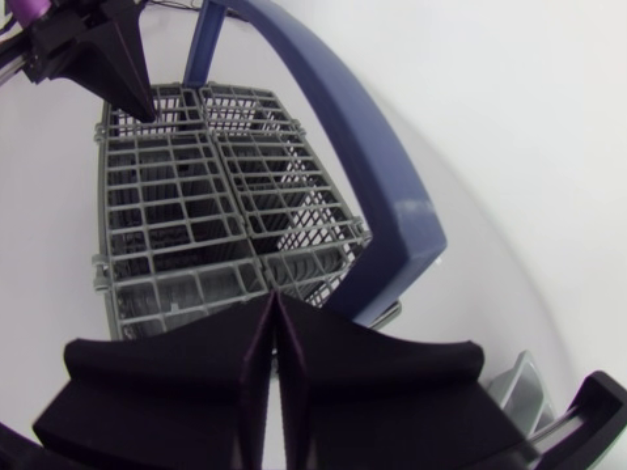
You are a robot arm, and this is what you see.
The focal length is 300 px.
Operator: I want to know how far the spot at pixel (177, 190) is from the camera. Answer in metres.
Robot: 0.141 m
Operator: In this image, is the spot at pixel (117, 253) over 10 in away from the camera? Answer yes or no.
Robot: no
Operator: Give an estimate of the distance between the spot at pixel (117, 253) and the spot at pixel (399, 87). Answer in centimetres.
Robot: 72.5 cm
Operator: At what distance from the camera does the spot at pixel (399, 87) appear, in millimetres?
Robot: 654 mm
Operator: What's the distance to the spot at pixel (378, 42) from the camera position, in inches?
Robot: 25.3 in
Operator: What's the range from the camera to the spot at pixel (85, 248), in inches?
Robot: 8.3 in
